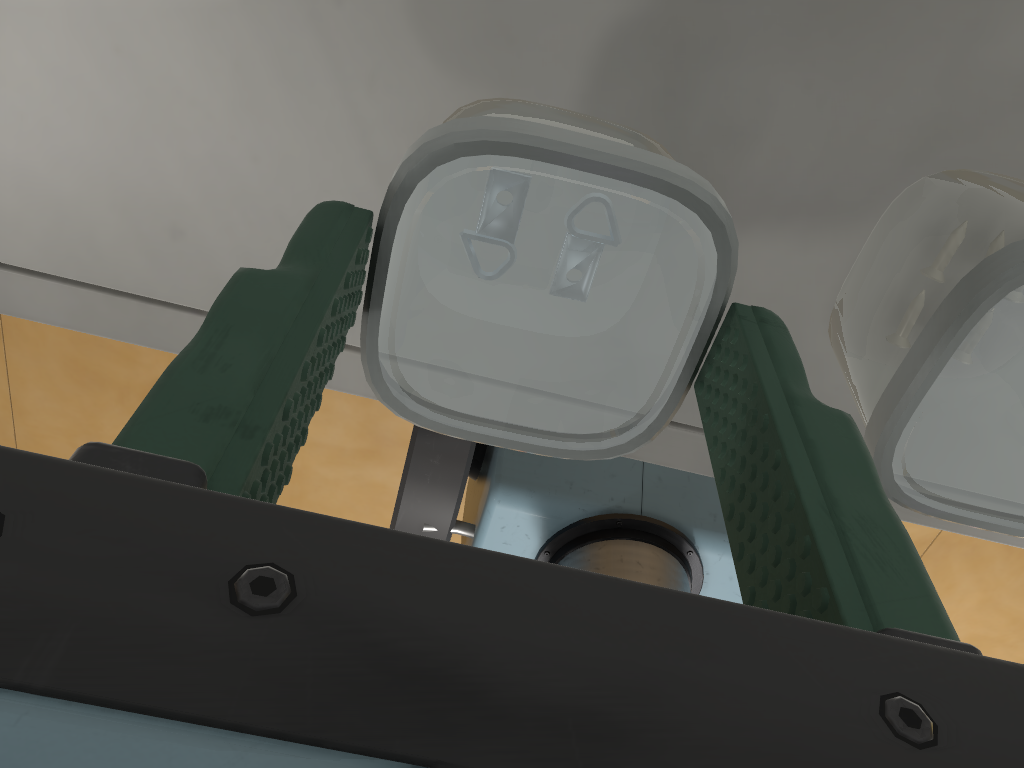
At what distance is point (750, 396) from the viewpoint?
0.423 ft

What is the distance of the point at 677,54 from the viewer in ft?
0.648

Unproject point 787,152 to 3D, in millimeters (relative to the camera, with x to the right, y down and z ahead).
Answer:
(71, -59, 210)

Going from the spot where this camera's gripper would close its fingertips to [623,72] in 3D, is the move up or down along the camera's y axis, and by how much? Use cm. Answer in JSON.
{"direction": "up", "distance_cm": 6.1}

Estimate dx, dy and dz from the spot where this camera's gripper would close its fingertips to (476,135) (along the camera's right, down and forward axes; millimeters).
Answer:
(-11, -25, -20)

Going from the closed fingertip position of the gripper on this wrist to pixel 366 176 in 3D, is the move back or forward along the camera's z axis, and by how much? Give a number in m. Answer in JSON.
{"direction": "forward", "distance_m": 0.067}

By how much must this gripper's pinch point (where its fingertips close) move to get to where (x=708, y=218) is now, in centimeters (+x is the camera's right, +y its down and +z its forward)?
(2.7, -1.3, -1.4)

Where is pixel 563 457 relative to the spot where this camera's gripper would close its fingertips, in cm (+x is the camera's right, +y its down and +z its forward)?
(0.5, 3.0, 1.7)

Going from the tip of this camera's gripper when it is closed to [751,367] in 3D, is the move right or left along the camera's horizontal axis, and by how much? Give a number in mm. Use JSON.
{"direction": "right", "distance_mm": 33}

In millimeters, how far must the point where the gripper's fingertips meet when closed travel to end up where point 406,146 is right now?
84

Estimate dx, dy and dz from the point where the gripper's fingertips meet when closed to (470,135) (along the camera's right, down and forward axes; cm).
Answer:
(-1.2, -2.5, -2.0)

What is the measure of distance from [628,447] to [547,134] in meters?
0.065

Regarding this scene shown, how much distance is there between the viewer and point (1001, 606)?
1.480 meters

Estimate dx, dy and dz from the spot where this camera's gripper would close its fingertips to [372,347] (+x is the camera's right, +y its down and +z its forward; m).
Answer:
(-0.032, 0.008, 0.003)

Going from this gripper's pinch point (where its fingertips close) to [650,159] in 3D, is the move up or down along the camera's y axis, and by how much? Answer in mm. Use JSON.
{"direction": "up", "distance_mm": 22}

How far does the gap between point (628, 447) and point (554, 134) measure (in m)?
0.065

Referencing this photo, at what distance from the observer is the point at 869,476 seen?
11.3 centimetres

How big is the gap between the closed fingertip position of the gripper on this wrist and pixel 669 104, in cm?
8.3

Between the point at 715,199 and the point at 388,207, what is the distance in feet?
0.181

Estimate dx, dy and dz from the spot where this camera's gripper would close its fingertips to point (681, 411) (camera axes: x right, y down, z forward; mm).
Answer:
(48, 24, 106)
